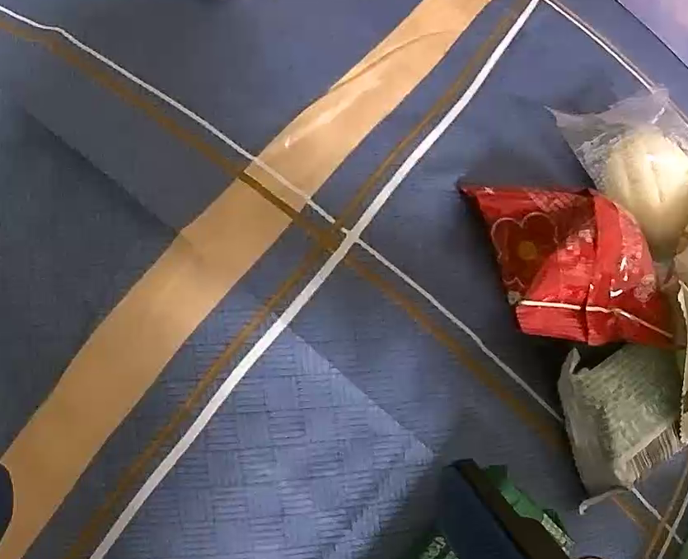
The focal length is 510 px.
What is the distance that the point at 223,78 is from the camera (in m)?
0.19

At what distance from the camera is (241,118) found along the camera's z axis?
18.8 centimetres

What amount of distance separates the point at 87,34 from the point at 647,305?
24.8 cm

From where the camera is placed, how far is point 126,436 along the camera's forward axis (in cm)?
14.3

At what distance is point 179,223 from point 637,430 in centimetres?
18.2

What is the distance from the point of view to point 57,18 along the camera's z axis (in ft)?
0.62

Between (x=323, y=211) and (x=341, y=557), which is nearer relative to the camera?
(x=341, y=557)

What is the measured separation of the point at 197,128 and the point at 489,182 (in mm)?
119

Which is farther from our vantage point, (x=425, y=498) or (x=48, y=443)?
(x=425, y=498)

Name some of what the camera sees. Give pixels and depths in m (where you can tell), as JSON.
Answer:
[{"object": "clear-wrapped white bun", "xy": [652, 174]}, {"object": "red packet", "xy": [569, 265], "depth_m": 0.148}, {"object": "pale green packet", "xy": [619, 413], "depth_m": 0.158}]

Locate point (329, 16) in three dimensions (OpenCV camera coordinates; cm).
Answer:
(-0.1, -12.4, 21.7)

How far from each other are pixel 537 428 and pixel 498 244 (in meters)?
0.07

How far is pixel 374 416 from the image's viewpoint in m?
0.16

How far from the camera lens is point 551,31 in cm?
25.4

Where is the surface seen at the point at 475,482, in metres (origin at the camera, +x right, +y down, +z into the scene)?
(0.029, 0.041, 0.097)

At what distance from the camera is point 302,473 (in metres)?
0.15

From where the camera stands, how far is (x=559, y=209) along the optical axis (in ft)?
0.54

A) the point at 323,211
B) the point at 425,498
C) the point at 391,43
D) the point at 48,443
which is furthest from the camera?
the point at 391,43
